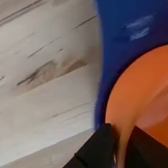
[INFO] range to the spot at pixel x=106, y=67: 17.6 centimeters
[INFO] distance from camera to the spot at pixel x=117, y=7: 16.9 centimeters
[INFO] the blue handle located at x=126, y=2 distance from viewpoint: 16.9 centimeters
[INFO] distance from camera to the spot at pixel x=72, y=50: 18.1 centimeters
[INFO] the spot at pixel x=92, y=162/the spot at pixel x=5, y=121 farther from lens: the spot at pixel x=5, y=121
